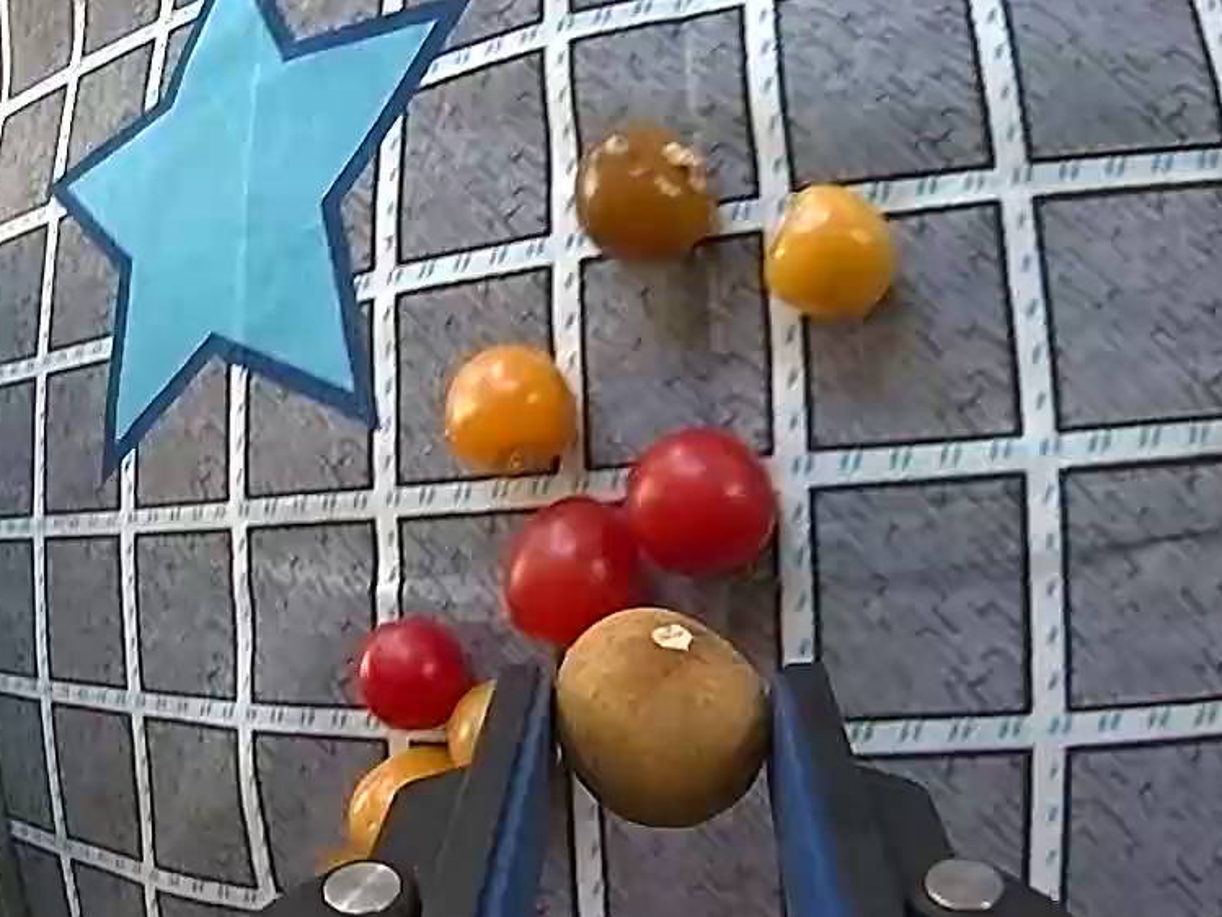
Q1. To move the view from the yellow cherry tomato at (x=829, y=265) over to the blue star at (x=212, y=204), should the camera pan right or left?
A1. left

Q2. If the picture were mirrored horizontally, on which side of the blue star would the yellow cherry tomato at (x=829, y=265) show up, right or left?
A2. left

